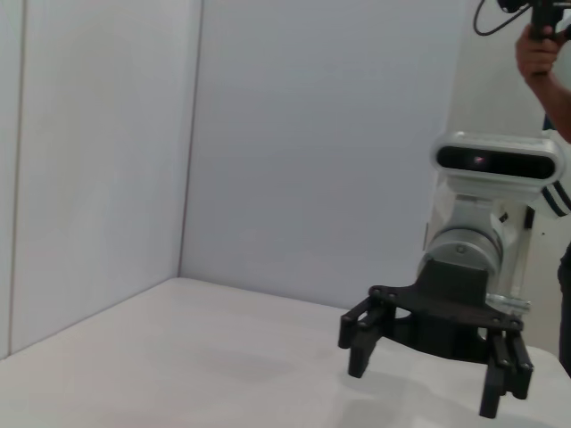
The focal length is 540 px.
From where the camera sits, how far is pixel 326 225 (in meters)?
0.838

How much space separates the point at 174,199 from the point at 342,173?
0.867 feet

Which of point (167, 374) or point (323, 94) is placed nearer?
point (167, 374)

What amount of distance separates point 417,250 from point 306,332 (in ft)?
0.697

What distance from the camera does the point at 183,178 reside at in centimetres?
87.2

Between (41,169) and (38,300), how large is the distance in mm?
140

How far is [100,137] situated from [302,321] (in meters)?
0.369

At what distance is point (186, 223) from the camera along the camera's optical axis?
35.48 inches

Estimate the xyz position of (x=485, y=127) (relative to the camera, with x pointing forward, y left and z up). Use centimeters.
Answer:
(143.4, -54.0, 23.2)

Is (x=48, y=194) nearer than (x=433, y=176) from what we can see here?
Yes

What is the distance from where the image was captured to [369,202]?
816 mm

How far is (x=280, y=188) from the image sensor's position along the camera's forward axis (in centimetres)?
85.0

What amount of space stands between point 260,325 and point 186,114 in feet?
1.138

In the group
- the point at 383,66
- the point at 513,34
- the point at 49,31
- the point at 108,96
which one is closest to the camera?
the point at 49,31

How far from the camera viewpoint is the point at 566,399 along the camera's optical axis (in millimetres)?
638

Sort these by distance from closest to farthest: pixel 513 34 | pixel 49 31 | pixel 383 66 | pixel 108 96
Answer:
pixel 49 31
pixel 108 96
pixel 383 66
pixel 513 34

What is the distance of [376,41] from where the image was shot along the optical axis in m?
0.783

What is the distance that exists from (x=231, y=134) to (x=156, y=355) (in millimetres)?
388

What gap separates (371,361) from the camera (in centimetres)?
66.7

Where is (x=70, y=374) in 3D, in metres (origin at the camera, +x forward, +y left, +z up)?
(0.532, 0.203, -0.154)

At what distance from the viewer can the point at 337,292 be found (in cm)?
84.8

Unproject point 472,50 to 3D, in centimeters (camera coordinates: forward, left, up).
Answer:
(136.9, -48.1, 41.6)
